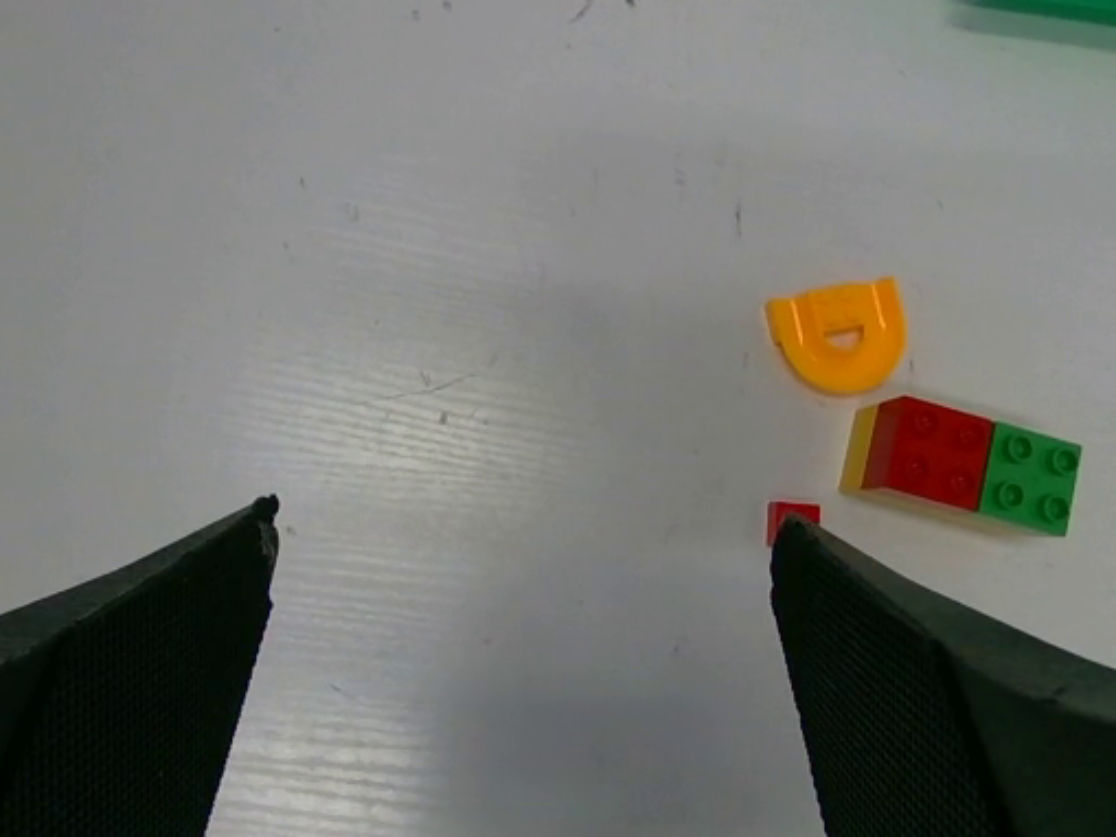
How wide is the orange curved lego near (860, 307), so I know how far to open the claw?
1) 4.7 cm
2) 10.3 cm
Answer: 1
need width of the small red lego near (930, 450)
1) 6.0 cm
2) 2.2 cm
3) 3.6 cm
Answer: 3
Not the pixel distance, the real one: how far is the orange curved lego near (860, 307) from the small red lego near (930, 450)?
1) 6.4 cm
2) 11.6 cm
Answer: 1
